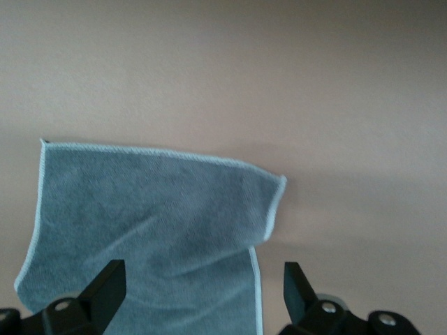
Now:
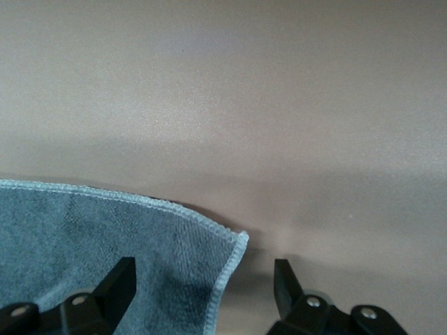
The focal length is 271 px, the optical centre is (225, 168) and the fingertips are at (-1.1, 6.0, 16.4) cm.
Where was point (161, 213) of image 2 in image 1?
[227, 167]
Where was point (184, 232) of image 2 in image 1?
[244, 178]
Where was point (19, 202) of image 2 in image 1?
[119, 161]
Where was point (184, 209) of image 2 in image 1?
[244, 163]
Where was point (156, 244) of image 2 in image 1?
[223, 188]
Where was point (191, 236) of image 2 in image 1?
[249, 181]
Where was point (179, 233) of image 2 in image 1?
[241, 180]
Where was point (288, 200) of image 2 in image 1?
[309, 159]
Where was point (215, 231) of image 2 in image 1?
[266, 176]
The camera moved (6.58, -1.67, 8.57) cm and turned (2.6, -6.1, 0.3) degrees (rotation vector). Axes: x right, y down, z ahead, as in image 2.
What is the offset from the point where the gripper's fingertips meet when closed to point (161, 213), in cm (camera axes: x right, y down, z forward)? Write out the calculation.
Same point in image 1: (227, 167)
Lens distortion: small
Corrected for the turn = (227, 167) rotated by (-2.6, 6.1, -0.3) degrees = (256, 179)
Parallax in x = 256 - 161 = 95 px
Pixels from centre = 256 - 225 = 31 px
Depth = (focal length * move right - pixels from centre * move ahead) / parallax = (271 * 6.58 - 31 * 8.57) / 95 = (1783.18 - 265.67) / 95 = 1517.51 / 95 = 16.0 cm
Right of the camera = (x - centre x) * depth / focal length = (161 - 225) * 16.0 / 271 = -3.8 cm
Down from the camera = (y - centre y) * depth / focal length = (213 - 168) * 16.0 / 271 = 2.7 cm
From the fingertips = (right, down, depth) - fingertips = (-3.8, 2.7, 16.0) - (-1.1, 6.0, 16.4) = (-2.7, -3.3, -0.4) cm
Would closing now pinch that exact spot? no
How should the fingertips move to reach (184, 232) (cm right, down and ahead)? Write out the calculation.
Same point in image 1: (244, 178)
Lens distortion: small
Corrected for the turn = (244, 178) rotated by (-2.6, 6.1, -0.3) degrees = (274, 190)
Parallax in x = 274 - 184 = 90 px
Pixels from centre = 274 - 225 = 49 px
Depth = (focal length * move right - pixels from centre * move ahead) / parallax = (271 * 6.58 - 49 * 8.57) / 90 = (1783.18 - 419.93) / 90 = 1363.25 / 90 = 15.1 cm
Right of the camera = (x - centre x) * depth / focal length = (184 - 225) * 15.1 / 271 = -2.3 cm
Down from the camera = (y - centre y) * depth / focal length = (232 - 168) * 15.1 / 271 = 3.6 cm
From the fingertips = (right, down, depth) - fingertips = (-2.3, 3.6, 15.1) - (-1.1, 6.0, 16.4) = (-1.2, -2.4, -1.3) cm
Would closing now pinch that exact spot? no
